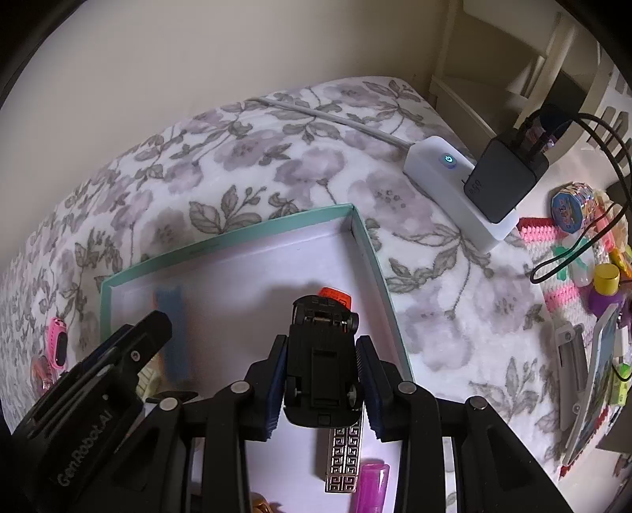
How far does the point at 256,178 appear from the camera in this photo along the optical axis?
0.214 m

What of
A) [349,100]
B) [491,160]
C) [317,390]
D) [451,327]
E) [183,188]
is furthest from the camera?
[349,100]

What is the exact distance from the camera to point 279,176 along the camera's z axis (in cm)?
21.3

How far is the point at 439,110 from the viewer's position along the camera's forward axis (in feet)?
1.041

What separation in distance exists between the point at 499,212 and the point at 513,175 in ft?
0.124

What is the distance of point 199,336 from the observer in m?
0.166

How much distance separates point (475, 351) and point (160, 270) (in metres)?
0.262

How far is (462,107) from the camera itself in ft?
0.836

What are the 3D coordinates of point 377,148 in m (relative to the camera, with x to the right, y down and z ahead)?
(0.058, -0.134, 0.221)

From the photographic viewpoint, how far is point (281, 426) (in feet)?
0.470

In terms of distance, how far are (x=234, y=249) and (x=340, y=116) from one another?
0.668ft

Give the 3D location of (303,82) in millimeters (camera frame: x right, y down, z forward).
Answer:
(-25, -298, 281)

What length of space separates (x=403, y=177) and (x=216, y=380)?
0.773 feet

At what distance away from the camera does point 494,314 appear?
162mm

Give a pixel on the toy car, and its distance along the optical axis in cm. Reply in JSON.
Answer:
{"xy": [320, 355], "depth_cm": 10.3}

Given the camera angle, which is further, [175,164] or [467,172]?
[175,164]

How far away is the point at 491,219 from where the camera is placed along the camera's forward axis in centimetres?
15.5

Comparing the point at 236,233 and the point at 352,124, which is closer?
the point at 236,233
